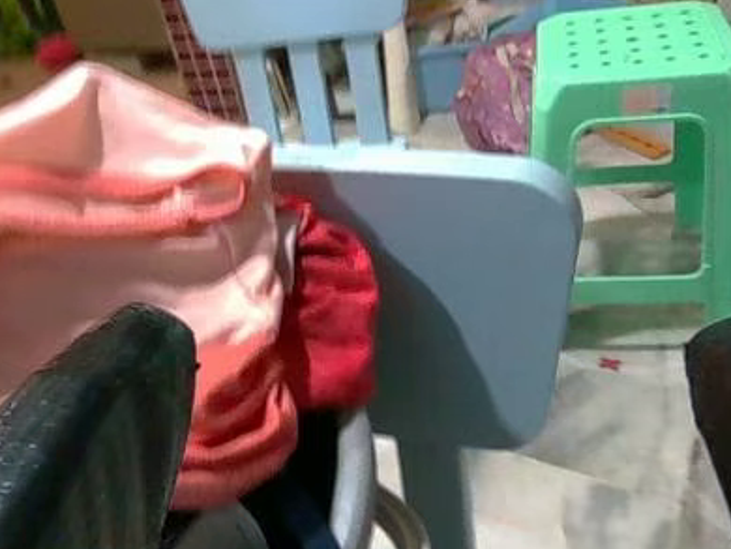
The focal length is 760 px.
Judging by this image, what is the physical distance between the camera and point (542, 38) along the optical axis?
3.527 feet

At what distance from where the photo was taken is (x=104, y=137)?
1.179 ft

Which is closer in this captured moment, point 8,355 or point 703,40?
point 8,355

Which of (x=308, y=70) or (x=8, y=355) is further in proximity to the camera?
(x=308, y=70)

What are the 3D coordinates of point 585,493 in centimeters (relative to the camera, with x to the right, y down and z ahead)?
(28.7, 28.6, 97.4)

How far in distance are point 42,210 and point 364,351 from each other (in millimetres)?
153

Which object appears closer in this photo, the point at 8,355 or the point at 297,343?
the point at 8,355

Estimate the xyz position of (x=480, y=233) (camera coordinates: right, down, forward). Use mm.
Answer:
(61, -22, 403)

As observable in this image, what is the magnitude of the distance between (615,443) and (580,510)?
12.0 centimetres

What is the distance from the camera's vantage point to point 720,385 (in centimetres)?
9.2

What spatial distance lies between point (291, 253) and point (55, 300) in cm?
11.1

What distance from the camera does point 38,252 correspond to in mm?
313

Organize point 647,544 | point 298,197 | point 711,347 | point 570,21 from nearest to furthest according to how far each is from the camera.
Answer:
point 711,347, point 298,197, point 647,544, point 570,21

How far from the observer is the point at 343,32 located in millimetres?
1139

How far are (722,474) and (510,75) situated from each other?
62.13 inches

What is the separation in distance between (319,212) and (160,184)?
106mm

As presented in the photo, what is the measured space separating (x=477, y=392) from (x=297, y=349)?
0.482 feet

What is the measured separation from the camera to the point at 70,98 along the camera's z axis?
1.192 ft

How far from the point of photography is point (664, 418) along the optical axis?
104.0cm

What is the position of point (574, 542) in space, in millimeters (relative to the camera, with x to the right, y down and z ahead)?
(260, 334, 928)

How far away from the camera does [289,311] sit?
0.352 m

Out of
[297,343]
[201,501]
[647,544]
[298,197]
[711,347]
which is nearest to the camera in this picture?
[711,347]

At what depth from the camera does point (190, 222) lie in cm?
34.0
